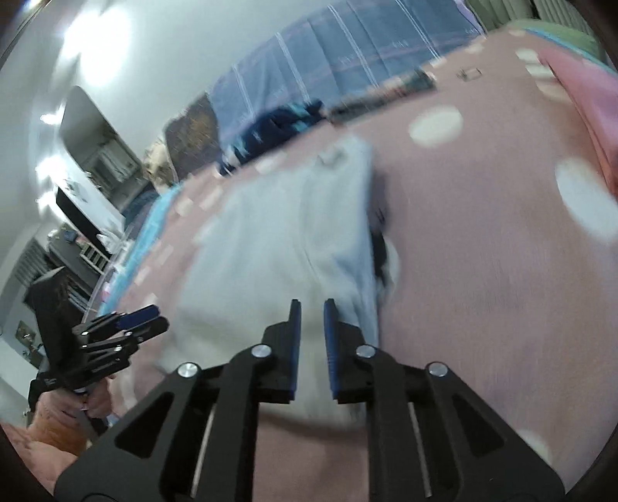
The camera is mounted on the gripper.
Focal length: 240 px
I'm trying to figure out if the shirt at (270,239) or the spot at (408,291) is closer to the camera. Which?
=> spot at (408,291)
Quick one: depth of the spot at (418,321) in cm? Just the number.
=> 12
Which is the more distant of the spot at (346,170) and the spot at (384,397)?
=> spot at (346,170)
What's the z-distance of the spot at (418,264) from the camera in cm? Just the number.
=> 15
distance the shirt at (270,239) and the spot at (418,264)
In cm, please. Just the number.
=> 14
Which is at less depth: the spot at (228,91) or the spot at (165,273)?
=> spot at (165,273)
